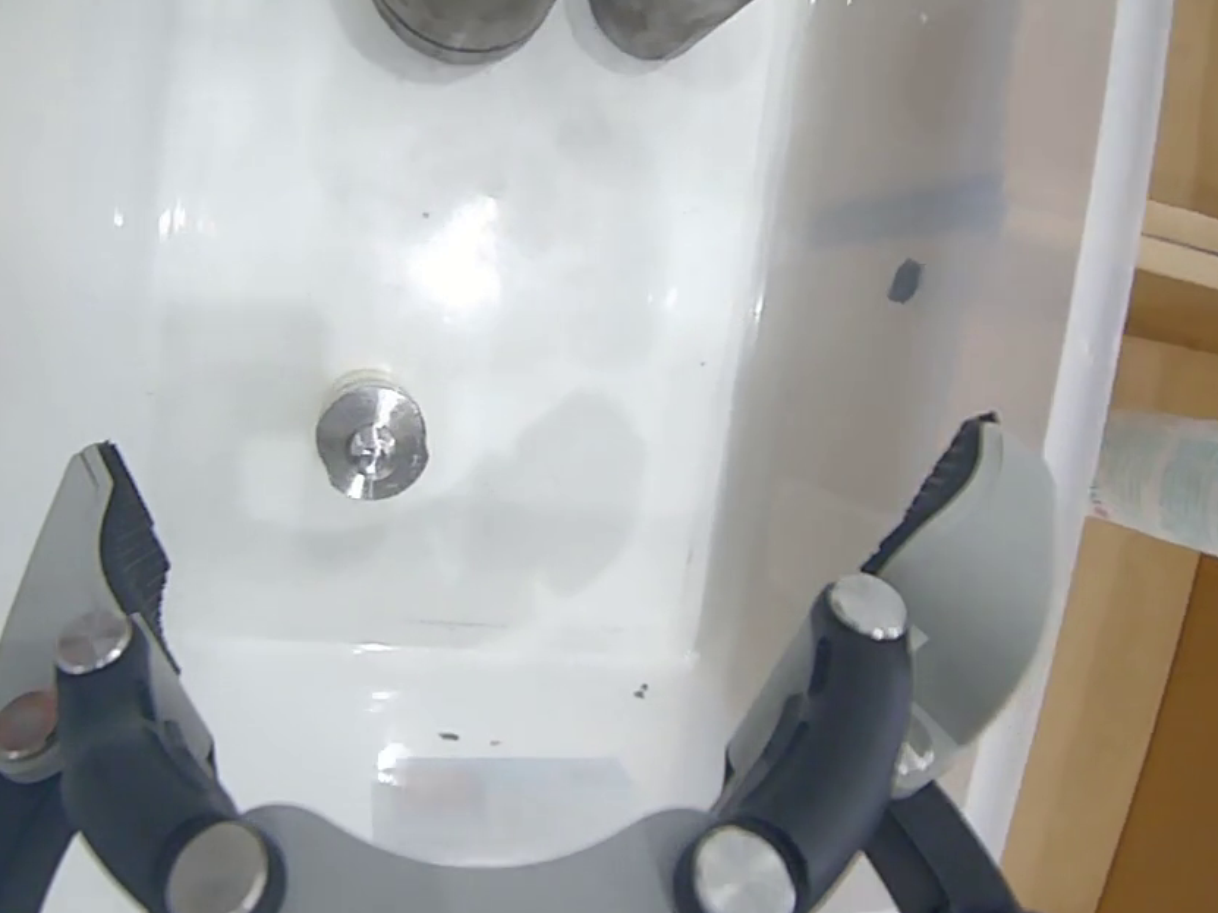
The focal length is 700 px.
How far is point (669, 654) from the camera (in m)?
0.225
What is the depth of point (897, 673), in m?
0.077
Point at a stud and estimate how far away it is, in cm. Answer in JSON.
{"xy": [374, 444], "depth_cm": 15.0}
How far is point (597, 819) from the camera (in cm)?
22.6
